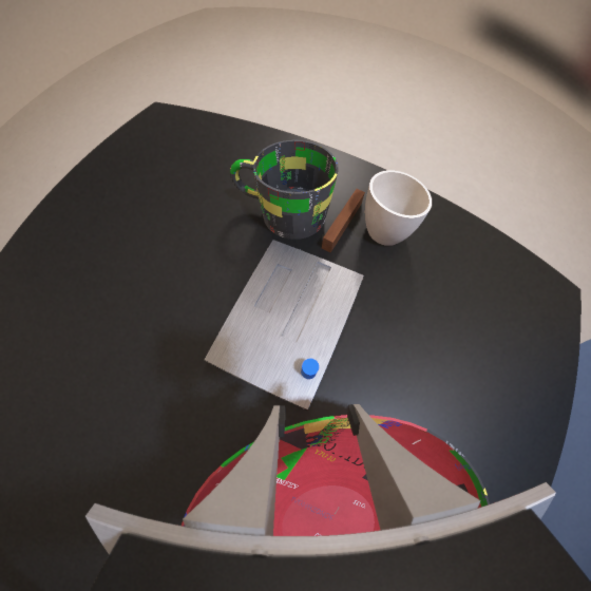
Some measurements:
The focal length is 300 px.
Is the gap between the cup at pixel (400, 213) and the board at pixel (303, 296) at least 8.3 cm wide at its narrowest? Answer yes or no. No
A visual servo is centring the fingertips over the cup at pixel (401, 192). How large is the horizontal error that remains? 22.2 cm
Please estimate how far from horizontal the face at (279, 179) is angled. 85°
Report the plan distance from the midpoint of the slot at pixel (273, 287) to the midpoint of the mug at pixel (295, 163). 10.1 cm
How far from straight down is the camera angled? 25°
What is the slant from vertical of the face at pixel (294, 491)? 53°
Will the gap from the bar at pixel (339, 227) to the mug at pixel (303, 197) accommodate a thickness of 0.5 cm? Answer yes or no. Yes
